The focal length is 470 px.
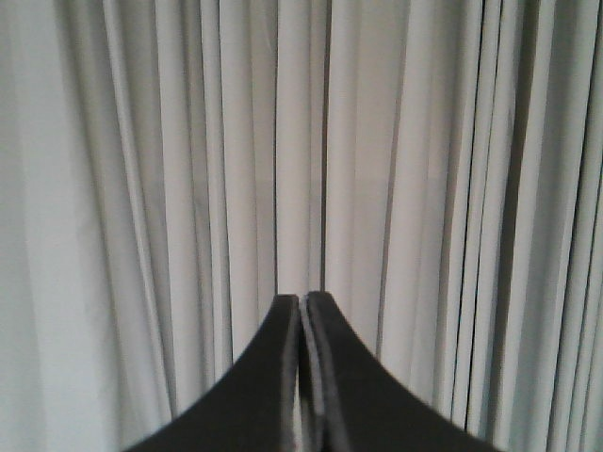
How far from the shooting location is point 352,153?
991mm

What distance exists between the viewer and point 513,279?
1.022 meters

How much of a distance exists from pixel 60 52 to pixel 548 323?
45.70 inches

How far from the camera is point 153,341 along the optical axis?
107.0 centimetres

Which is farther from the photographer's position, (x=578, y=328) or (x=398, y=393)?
(x=578, y=328)

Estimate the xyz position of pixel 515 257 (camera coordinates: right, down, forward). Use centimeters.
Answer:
(45.5, 9.9, 101.4)

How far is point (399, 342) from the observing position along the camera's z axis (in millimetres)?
1086

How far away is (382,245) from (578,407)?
0.600 meters

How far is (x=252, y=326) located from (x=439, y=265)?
446 millimetres

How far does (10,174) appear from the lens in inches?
35.99

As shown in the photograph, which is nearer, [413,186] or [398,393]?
[398,393]

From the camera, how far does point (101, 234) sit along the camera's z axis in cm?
95.4

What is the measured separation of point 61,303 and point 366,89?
771 mm

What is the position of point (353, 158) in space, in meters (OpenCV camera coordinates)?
(0.107, -0.113, 0.995)

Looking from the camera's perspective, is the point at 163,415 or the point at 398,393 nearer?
the point at 398,393

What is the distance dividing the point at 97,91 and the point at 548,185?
95.2 centimetres

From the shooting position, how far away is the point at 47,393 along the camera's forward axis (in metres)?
0.975

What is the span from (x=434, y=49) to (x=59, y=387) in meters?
1.047

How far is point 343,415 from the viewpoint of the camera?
0.065 meters

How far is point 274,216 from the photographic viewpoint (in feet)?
3.487

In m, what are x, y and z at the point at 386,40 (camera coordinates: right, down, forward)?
(0.175, -0.360, 0.991)
